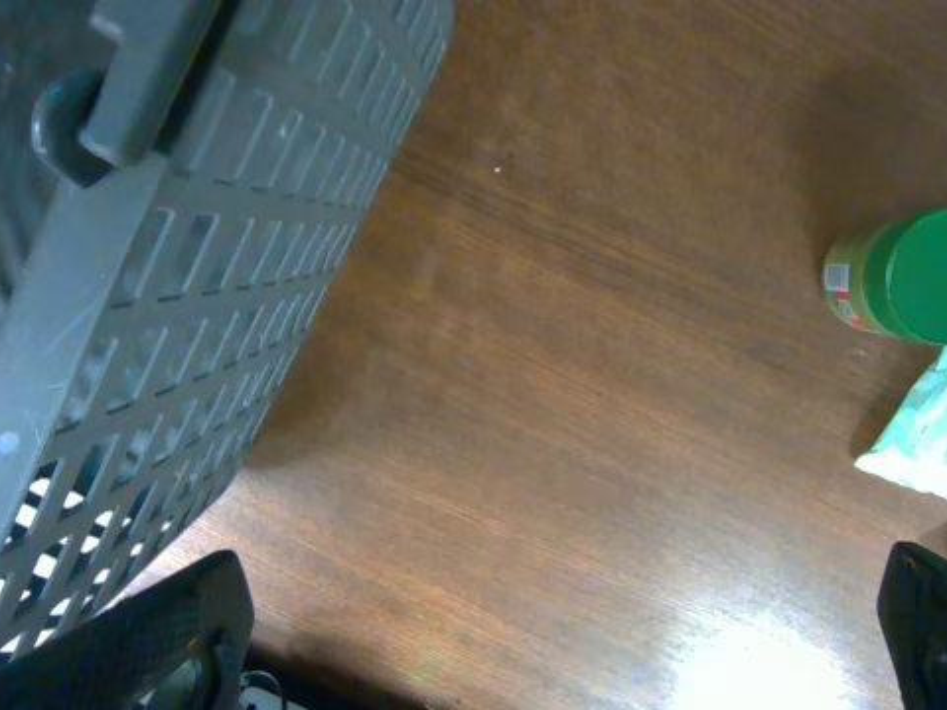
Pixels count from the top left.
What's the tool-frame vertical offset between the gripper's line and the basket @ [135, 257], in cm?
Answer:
Target offset 2.7 cm up.
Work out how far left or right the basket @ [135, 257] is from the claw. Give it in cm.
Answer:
Something like 10.3 cm to the left.
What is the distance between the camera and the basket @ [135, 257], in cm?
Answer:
I'd say 15.0 cm.
